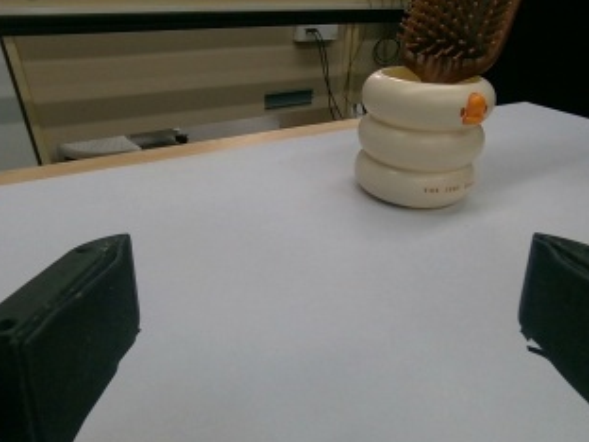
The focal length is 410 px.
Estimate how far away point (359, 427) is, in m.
0.171
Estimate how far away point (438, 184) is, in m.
0.323
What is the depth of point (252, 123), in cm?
159.5
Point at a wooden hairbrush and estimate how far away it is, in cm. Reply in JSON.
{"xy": [454, 34], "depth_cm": 31.8}
